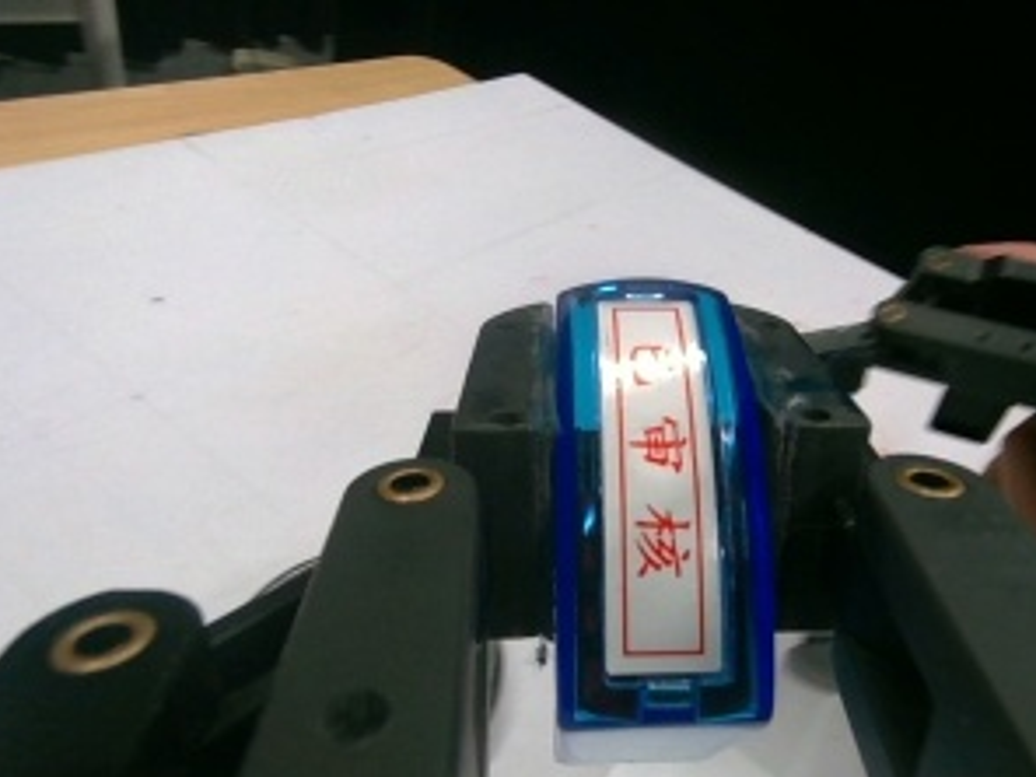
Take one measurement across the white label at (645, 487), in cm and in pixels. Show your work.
Real size: about 1.3 cm
Edges: (604, 489), (713, 486)
Size in pixels = sqrt((713 - 604)^2 + (489 - 486)^2) = 109 px
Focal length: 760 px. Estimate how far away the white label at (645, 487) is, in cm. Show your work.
Distance from the camera = focal length * real size / size in pixels = 760 * 1.3 / 109 = 9.1 cm
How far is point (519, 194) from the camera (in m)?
0.435
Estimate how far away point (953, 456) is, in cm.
36.0
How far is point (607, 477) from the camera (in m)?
0.088
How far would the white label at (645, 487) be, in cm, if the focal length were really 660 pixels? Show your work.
Distance from the camera = focal length * real size / size in pixels = 660 * 1.3 / 109 = 7.9 cm
